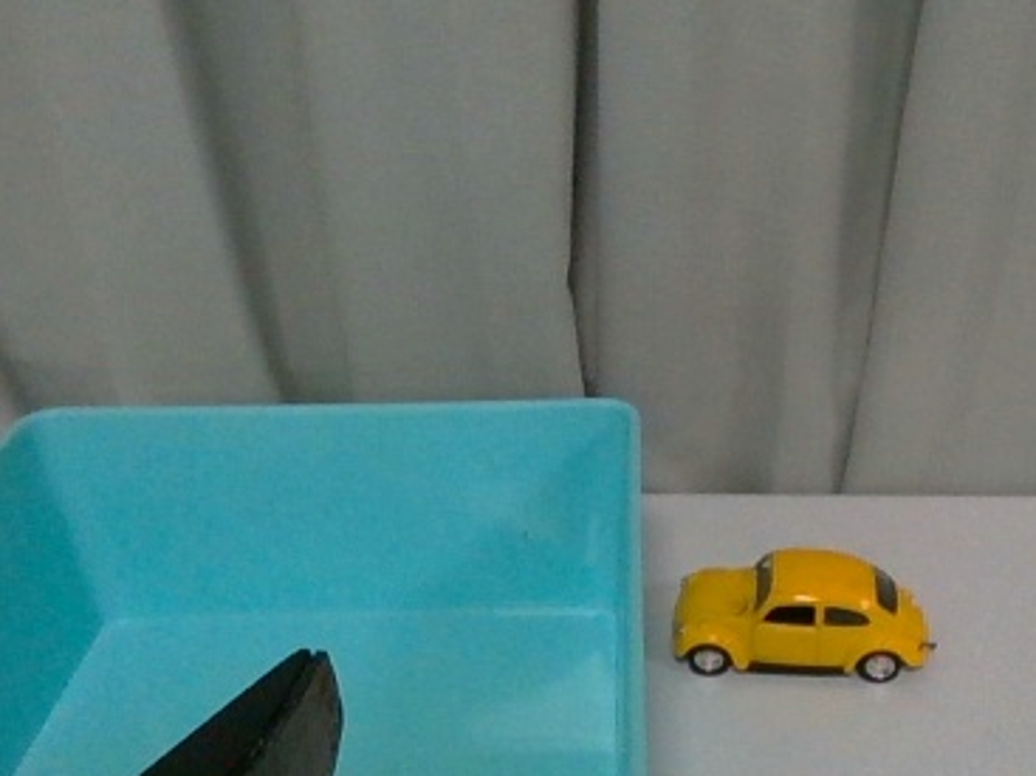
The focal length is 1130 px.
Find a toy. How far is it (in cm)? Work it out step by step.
Location: (797, 610)
Opposite edges: (676, 609), (925, 618)
Span in the image = √((925 − 676)² + (618 − 609)²) = 249 px
Actual span ≈ 10.0 cm
Depth = focal length × actual span / span in the image = 1130 × 10.0 / 249 = 45.4 cm
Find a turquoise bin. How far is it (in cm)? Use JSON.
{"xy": [125, 562], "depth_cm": 47.0}
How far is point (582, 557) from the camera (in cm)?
47.5
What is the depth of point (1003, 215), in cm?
47.0
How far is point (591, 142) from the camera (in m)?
0.456
